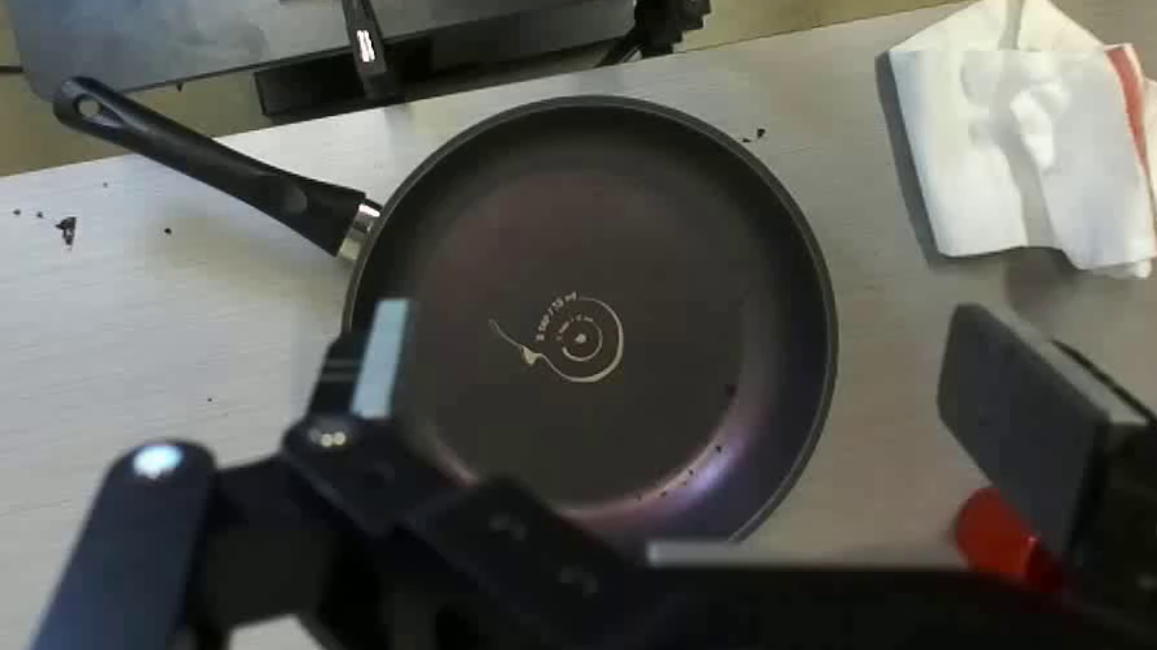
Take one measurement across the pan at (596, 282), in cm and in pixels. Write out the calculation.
True size ≈ 51.6 cm
Opposite edges: (66, 83), (828, 403)
Size in pixels = √((828 − 66)² + (403 − 83)²) = 826 px
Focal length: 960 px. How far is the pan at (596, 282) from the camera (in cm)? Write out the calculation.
Distance = focal length × true size / size in pixels = 960 × 51.6 / 826 = 60.0 cm
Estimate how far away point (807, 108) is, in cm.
66.2
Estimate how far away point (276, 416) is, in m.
0.658
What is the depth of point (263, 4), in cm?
60.9
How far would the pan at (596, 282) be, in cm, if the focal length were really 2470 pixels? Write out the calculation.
Distance = focal length × true size / size in pixels = 2470 × 51.6 / 826 = 154.3 cm
